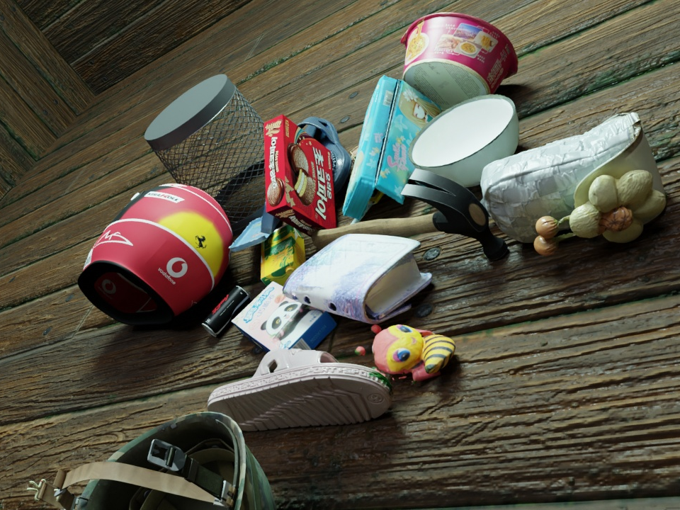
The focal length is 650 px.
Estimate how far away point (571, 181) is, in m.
0.634
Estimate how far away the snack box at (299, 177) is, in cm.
99.9
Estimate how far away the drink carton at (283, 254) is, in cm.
100.8
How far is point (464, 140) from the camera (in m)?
0.867
